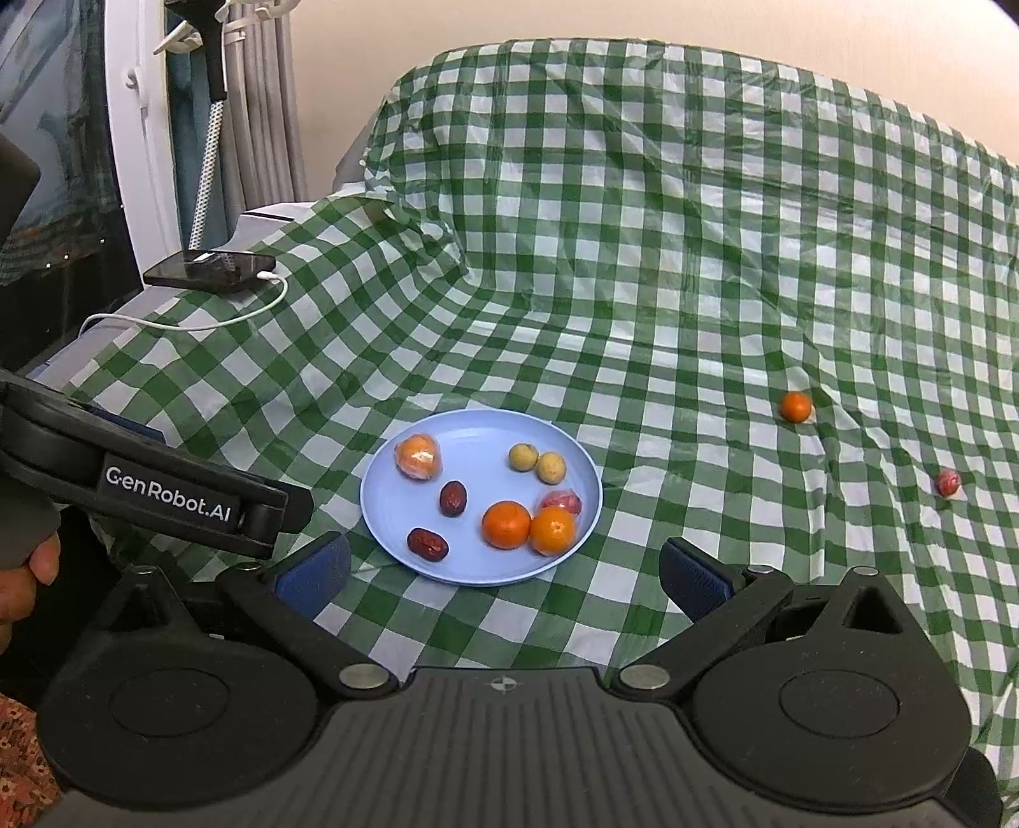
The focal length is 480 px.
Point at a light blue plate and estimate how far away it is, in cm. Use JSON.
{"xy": [476, 438], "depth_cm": 45.1}
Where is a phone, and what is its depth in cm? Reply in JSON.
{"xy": [214, 271], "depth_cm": 40.1}
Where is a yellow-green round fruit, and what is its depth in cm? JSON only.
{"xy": [521, 455], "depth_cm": 41.9}
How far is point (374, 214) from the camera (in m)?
0.571
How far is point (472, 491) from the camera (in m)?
0.404
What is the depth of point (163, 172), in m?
0.743
